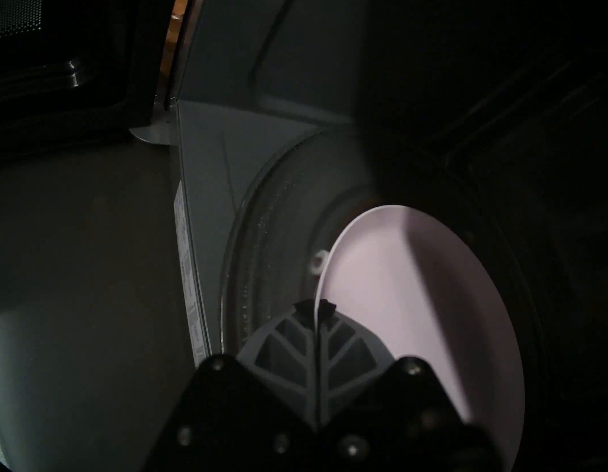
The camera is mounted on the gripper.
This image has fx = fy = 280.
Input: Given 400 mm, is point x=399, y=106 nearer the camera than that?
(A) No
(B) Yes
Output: B
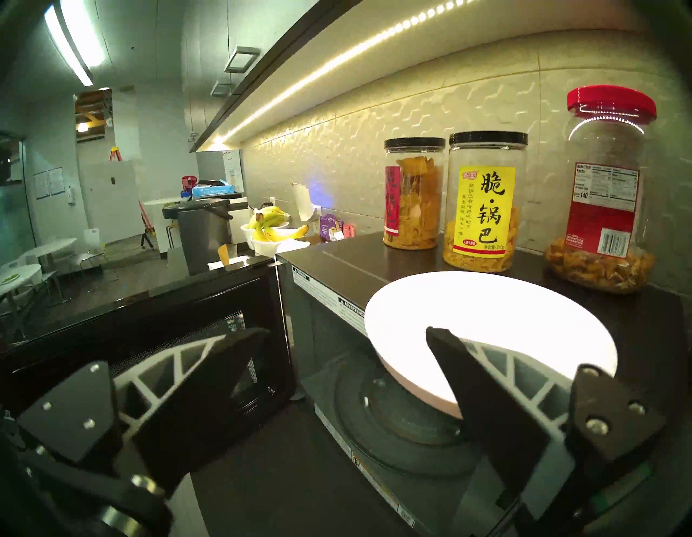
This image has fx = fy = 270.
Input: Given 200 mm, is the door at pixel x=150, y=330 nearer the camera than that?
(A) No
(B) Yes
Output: A
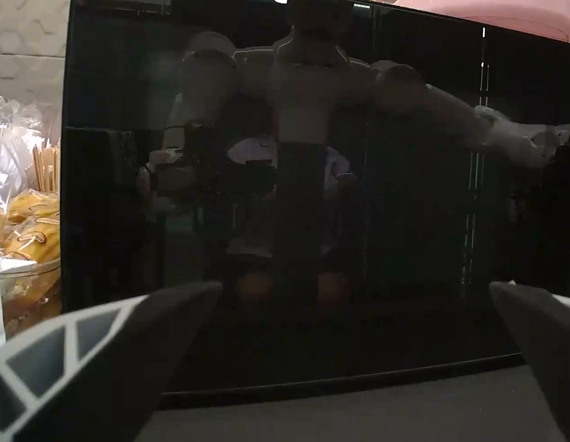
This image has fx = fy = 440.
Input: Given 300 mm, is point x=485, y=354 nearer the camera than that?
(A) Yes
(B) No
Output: B
